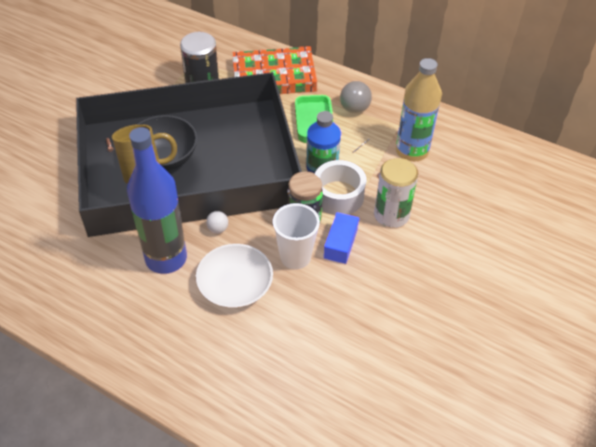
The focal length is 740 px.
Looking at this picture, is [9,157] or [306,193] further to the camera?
[9,157]

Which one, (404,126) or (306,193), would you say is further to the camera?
(404,126)

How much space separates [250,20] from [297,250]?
2.984 ft

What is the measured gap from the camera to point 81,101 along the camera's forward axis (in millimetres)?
1462

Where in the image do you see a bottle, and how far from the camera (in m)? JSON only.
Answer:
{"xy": [322, 142], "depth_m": 1.355}

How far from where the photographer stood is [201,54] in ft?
4.906

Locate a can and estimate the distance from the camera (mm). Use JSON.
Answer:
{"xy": [199, 57], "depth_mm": 1499}

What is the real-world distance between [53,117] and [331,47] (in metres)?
0.711

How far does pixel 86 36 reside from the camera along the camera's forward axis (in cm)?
170.0

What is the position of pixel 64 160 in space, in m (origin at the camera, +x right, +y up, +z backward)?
(-0.463, 0.125, -1.451)

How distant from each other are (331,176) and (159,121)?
0.361m

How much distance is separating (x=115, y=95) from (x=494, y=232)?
0.781 m

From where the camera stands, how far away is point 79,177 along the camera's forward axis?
1.321 meters

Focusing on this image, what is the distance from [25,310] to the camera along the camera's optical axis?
48.51 inches

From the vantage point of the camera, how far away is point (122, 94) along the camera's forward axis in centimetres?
146.9

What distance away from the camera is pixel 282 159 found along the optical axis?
1.454 metres

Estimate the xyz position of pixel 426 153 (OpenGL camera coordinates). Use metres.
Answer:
(0.250, 0.137, -1.452)

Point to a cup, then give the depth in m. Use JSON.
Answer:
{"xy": [295, 227], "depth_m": 1.291}

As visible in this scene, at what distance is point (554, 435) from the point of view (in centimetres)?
111.1

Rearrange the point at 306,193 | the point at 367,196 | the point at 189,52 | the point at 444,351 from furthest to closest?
the point at 189,52 → the point at 367,196 → the point at 306,193 → the point at 444,351
